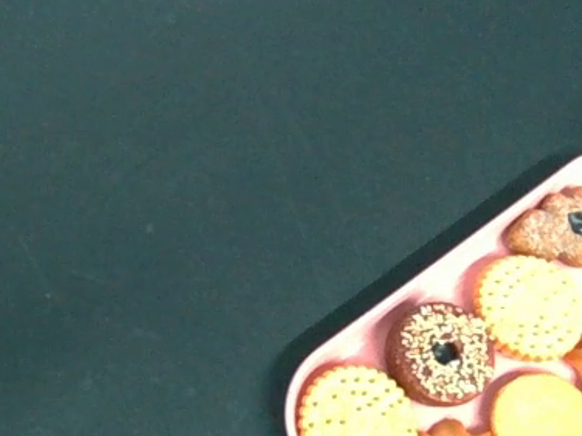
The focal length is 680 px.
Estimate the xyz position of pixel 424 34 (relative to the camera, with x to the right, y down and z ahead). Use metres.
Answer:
(0.068, -0.094, 0.369)

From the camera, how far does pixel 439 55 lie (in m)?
0.364

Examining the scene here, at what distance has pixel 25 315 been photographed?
28.7cm

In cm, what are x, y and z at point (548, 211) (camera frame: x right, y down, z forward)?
(11.6, -0.2, 32.1)

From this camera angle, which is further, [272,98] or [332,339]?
[272,98]

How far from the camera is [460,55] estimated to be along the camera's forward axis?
366 mm

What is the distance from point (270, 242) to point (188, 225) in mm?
39

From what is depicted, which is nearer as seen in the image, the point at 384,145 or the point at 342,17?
the point at 384,145

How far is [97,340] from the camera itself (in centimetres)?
28.6

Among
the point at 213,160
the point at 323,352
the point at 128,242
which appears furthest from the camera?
the point at 213,160

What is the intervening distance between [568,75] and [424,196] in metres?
0.106

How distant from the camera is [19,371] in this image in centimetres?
27.7

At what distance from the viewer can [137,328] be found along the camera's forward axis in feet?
0.953

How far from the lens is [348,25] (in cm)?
36.7

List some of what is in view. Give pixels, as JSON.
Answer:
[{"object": "dark brown sprinkled ring", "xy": [438, 352]}]

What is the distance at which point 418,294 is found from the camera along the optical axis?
0.995 ft

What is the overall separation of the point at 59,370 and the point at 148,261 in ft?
0.204

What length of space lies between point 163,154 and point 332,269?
0.098 meters
